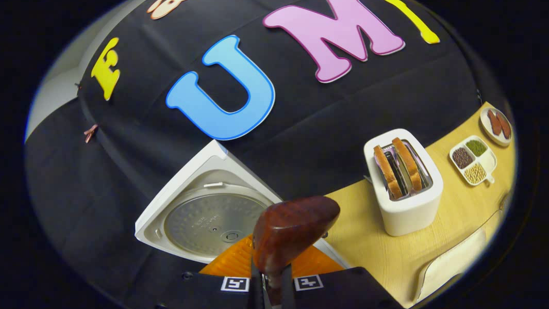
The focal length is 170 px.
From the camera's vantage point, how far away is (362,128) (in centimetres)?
45.6

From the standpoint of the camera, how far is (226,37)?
32.9cm

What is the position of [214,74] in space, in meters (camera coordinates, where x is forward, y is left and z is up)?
(0.386, 0.161, 0.250)

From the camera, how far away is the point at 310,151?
0.51 meters

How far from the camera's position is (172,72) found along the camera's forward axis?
364 mm

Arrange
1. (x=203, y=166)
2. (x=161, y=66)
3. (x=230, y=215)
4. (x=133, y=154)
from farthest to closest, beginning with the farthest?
(x=133, y=154) > (x=161, y=66) > (x=230, y=215) > (x=203, y=166)

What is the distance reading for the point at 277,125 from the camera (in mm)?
466

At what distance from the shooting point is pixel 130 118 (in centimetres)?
40.4

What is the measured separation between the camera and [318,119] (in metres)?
0.46

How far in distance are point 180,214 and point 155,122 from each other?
410 mm

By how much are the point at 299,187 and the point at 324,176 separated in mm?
99

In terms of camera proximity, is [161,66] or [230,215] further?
[161,66]

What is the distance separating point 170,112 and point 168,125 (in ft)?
0.16

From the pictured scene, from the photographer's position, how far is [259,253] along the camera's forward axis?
0.248ft

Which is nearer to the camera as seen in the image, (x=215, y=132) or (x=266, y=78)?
(x=266, y=78)

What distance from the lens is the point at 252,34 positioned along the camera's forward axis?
329mm

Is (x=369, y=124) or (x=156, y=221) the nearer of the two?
(x=156, y=221)

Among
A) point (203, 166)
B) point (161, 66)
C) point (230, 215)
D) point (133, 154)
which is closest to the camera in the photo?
point (203, 166)

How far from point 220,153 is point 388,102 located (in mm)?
499

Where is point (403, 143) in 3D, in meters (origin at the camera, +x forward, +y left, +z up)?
(0.286, -0.289, 0.031)

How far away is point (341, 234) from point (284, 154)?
0.32 metres

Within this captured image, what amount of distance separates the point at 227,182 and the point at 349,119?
15.90 inches

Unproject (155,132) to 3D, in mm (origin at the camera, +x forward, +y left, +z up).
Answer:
(451, 400, 86)
